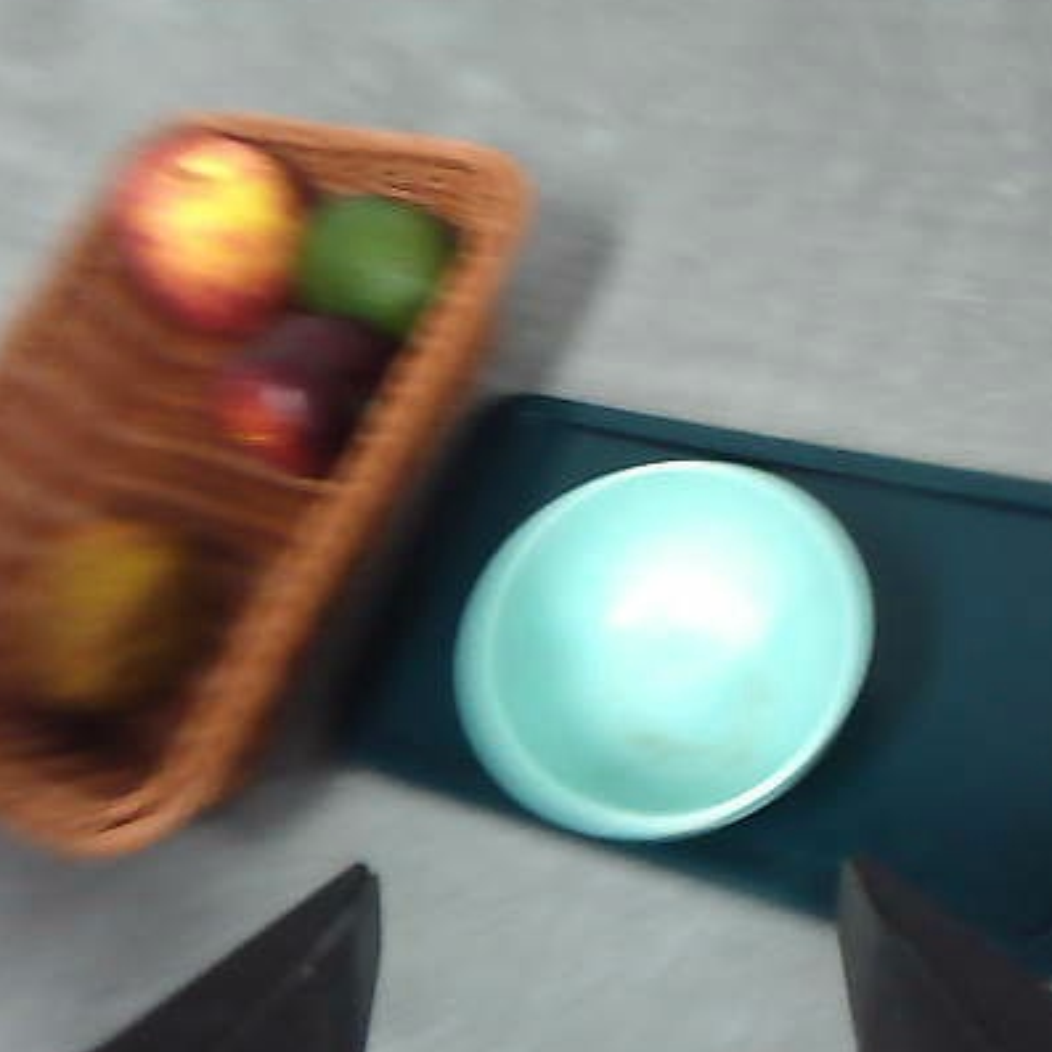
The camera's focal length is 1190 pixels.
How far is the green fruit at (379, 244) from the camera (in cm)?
46.8
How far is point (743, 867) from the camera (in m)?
0.379
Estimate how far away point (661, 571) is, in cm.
41.5
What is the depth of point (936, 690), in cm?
39.1
